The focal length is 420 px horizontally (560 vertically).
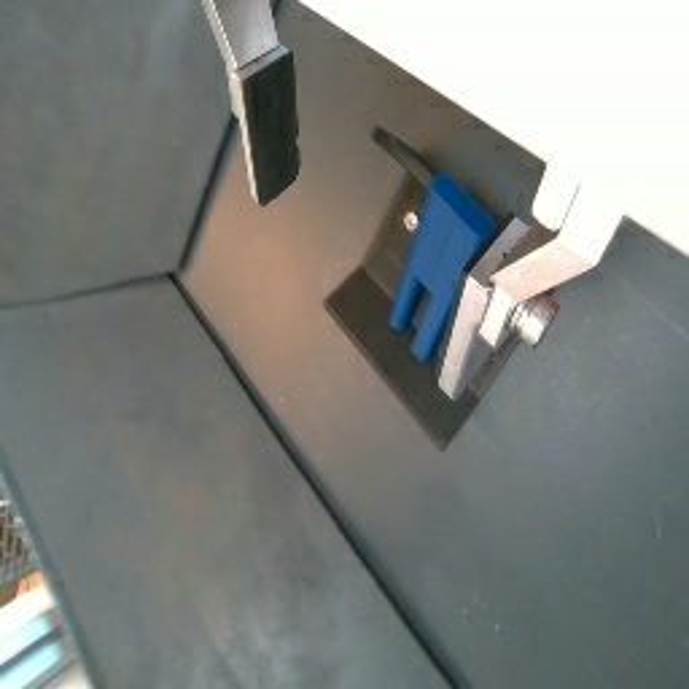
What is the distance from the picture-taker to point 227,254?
0.415 m

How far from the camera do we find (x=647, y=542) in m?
0.259

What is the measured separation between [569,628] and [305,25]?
1.302 feet

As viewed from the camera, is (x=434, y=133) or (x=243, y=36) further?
(x=434, y=133)

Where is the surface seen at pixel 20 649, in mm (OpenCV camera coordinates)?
(-274, 199, 362)

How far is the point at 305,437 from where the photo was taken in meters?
0.388

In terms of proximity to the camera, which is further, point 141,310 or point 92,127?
point 141,310

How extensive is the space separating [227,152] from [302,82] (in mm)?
95

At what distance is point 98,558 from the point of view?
0.358 meters

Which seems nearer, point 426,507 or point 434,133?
point 434,133

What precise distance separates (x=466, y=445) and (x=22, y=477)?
39.4 centimetres

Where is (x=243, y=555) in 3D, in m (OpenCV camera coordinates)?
(-0.079, 0.136, 0.358)

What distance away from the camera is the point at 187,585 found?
0.350 m

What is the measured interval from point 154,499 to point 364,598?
19.6 cm

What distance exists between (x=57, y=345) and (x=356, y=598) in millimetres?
351

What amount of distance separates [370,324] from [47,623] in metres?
0.359

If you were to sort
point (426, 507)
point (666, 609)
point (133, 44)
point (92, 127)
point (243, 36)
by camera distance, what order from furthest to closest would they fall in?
point (92, 127) → point (133, 44) → point (426, 507) → point (666, 609) → point (243, 36)

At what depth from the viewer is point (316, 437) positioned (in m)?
0.381

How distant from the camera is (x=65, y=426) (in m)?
0.398

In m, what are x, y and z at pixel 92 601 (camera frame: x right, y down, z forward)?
(-0.203, 0.161, 0.347)

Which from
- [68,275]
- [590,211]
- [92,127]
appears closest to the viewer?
[590,211]

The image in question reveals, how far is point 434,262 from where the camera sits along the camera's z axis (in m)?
0.252

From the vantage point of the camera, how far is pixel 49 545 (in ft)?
1.190
